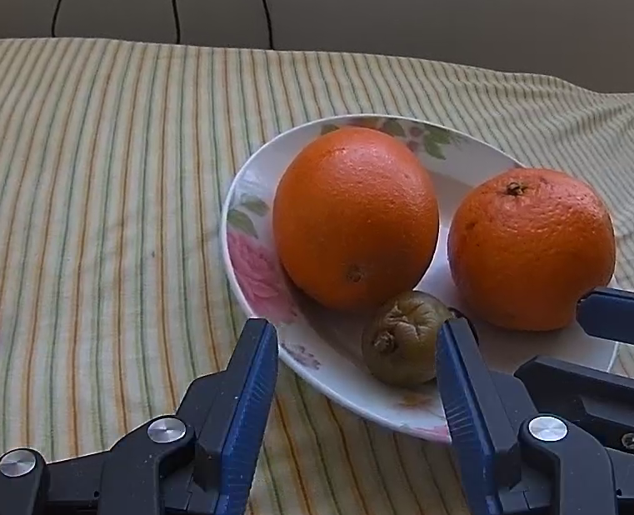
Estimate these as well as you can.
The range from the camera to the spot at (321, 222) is 0.174 m.
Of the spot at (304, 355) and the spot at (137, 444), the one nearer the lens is the spot at (137, 444).
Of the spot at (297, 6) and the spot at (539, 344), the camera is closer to the spot at (539, 344).
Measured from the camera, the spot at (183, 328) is 0.198 m away.
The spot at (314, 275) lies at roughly 0.179 m from the camera.
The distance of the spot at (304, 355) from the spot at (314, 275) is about 0.029 m.
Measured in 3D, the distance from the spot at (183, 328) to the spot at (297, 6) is 0.393 m.
